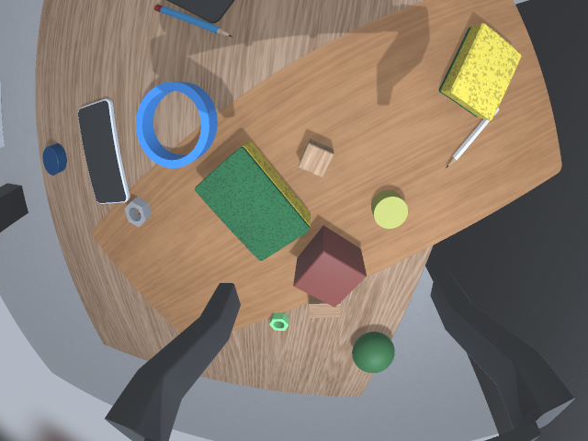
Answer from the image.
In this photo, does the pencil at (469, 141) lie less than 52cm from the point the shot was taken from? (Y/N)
Y
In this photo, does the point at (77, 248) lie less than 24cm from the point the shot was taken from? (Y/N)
N
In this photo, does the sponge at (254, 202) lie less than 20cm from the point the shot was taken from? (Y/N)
N
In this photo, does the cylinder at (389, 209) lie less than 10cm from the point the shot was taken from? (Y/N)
N
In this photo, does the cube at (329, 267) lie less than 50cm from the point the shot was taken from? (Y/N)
Y
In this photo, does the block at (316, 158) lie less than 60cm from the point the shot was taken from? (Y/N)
Y
